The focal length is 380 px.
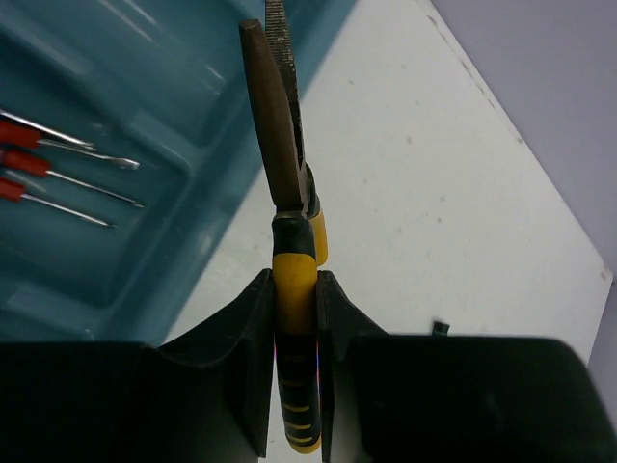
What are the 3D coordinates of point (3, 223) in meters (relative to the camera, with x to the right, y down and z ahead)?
(-0.192, -0.008, 0.232)

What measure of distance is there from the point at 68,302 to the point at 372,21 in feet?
1.26

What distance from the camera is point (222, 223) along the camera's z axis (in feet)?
0.73

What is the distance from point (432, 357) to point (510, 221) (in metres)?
0.60

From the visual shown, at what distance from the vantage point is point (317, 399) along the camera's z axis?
0.423 feet

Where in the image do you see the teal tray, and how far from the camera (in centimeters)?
(164, 144), 23.9 centimeters

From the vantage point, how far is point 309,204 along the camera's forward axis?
13.1 cm

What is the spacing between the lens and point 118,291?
0.814 feet

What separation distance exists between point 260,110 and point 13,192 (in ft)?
0.68

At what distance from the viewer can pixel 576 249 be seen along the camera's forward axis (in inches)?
27.00

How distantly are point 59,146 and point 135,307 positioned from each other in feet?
0.37

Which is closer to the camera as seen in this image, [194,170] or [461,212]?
[194,170]

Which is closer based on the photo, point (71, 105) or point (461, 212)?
point (71, 105)

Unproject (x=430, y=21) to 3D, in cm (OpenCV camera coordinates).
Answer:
(14.4, -25.8, 44.9)

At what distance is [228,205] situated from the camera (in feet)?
0.74

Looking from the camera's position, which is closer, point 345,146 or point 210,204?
point 210,204

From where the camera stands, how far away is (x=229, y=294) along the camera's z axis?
325 mm

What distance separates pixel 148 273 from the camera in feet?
0.77
